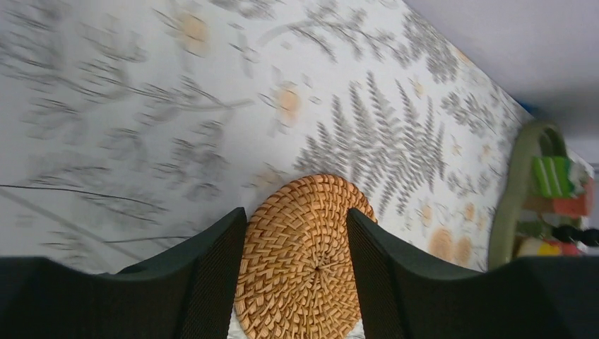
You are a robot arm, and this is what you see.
camera range gap the point at (x=438, y=73) over the point at (x=395, y=256): 16.9 centimetres
viewer distance to the point at (x=170, y=209): 13.4 centimetres
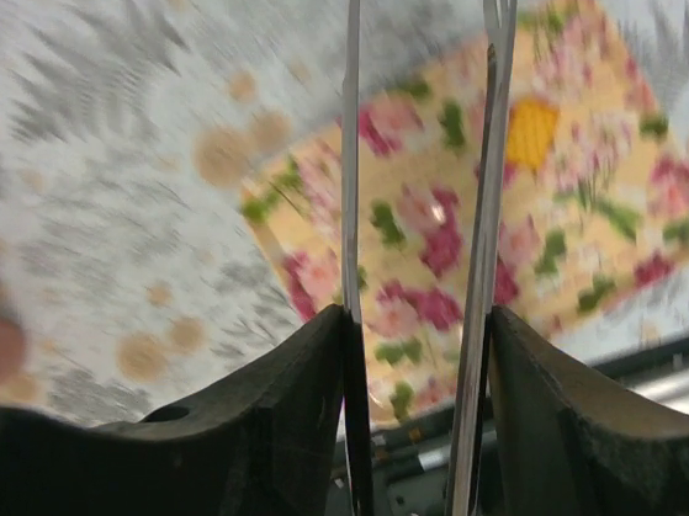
viewer distance to the point at (x=72, y=394): 46.4 centimetres
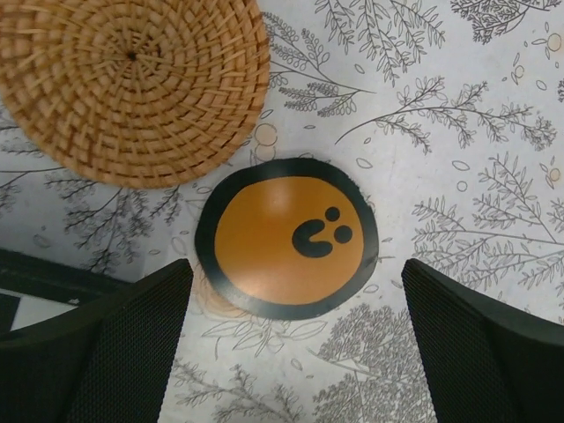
viewer distance to the point at (x=515, y=233): 21.2 centimetres
